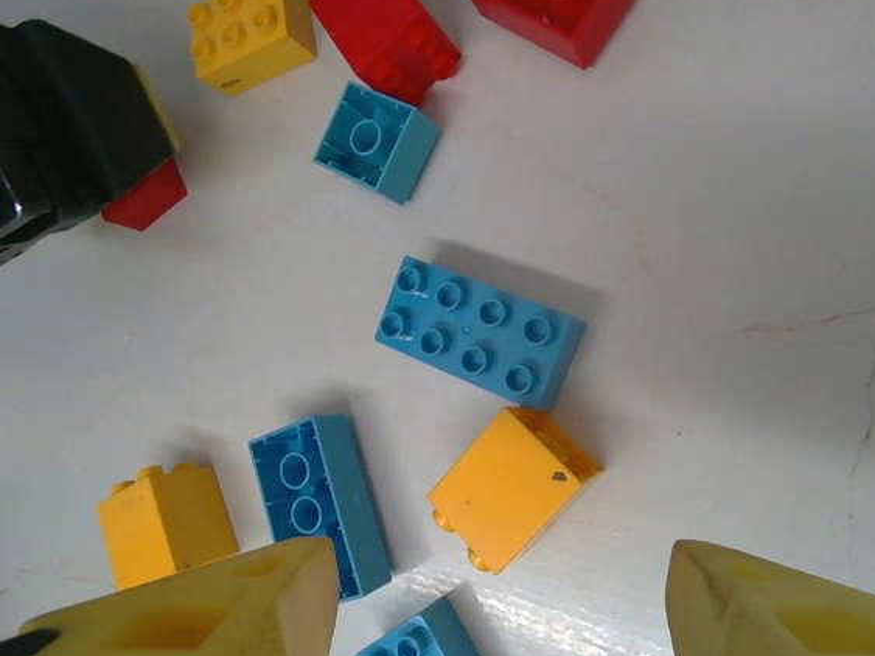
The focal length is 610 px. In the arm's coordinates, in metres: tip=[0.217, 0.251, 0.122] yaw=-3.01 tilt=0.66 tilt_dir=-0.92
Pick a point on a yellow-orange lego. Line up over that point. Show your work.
Yellow-orange lego: at (522, 471)
Going straight down, the gripper lands at: (623, 486)
Error right in the image ~ -0.023 m
Error up in the image ~ 0.007 m
Image right, in the arm's axes = (cos(yaw), sin(yaw)) = (cos(-3.01), sin(-3.01)) = (-0.991, -0.131)
Image up, in the arm's axes = (-sin(yaw), cos(yaw)) = (0.131, -0.991)
Move = error right * image right + error up * image up = -0.023 * (-0.991, -0.131) + 0.007 * (0.131, -0.991) = (0.024, -0.004) m
Goal = tip + move = (0.217, 0.251) + (0.024, -0.004) = (0.241, 0.247) m
Distance to move = sqrt(0.024**2 + (-0.004)**2) = 0.024 m
Lined up before moving (within 0.02 m)? 0.024 >= 0.02, so no
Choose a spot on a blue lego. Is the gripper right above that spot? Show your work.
Blue lego: at (378, 142)
Going straight down, the gripper lands at: (623, 486)
Error right in the image ~ -0.079 m
Error up in the image ~ 0.117 m
Image right, in the arm's axes = (cos(yaw), sin(yaw)) = (cos(-3.01), sin(-3.01)) = (-0.991, -0.131)
Image up, in the arm's axes = (-sin(yaw), cos(yaw)) = (0.131, -0.991)
Move = error right * image right + error up * image up = -0.079 * (-0.991, -0.131) + 0.117 * (0.131, -0.991) = (0.094, -0.106) m
Goal = tip + move = (0.217, 0.251) + (0.094, -0.106) = (0.311, 0.145) m
Distance to move = sqrt(0.094**2 + (-0.106)**2) = 0.142 m
Lined up (within 0.02 m)? 0.142 >= 0.02, so no
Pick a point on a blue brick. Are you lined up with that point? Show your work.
Blue brick: at (308, 464)
Going straight down, the gripper lands at: (623, 486)
Error right in the image ~ -0.105 m
Error up in the image ~ 0.005 m
Image right, in the arm's axes = (cos(yaw), sin(yaw)) = (cos(-3.01), sin(-3.01)) = (-0.991, -0.131)
Image up, in the arm's axes = (-sin(yaw), cos(yaw)) = (0.131, -0.991)
Move = error right * image right + error up * image up = -0.105 * (-0.991, -0.131) + 0.005 * (0.131, -0.991) = (0.105, 0.009) m
Goal = tip + move = (0.217, 0.251) + (0.105, 0.009) = (0.322, 0.260) m
Distance to move = sqrt(0.105**2 + 0.009**2) = 0.105 m
Lined up (within 0.02 m)? 0.105 >= 0.02, so no
